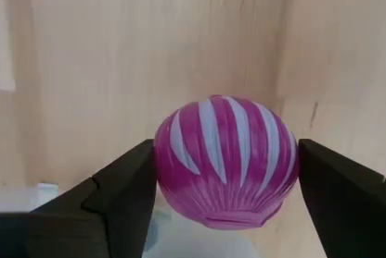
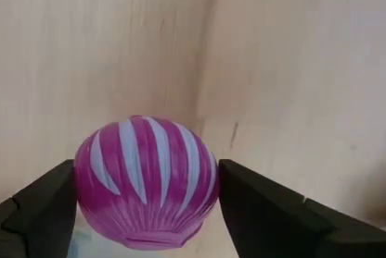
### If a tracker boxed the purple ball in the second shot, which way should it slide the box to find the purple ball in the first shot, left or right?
Right.

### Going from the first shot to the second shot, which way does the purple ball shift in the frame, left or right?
Left.

